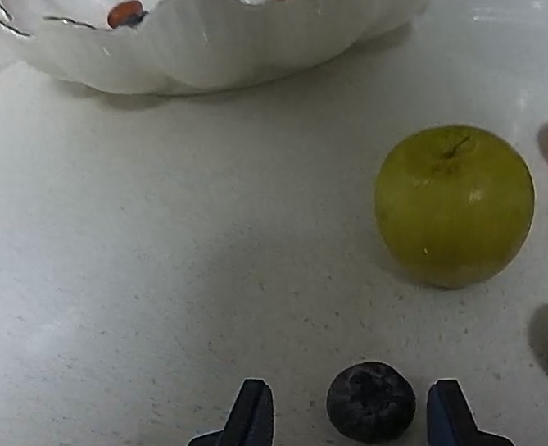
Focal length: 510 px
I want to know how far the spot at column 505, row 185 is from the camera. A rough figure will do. approximately 0.13m
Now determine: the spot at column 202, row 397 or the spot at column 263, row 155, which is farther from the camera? the spot at column 263, row 155
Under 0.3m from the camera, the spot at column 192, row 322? yes
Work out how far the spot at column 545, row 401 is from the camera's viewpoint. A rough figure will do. approximately 0.12m
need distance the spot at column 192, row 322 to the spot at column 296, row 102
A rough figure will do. approximately 0.12m
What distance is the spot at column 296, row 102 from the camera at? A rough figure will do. approximately 0.24m
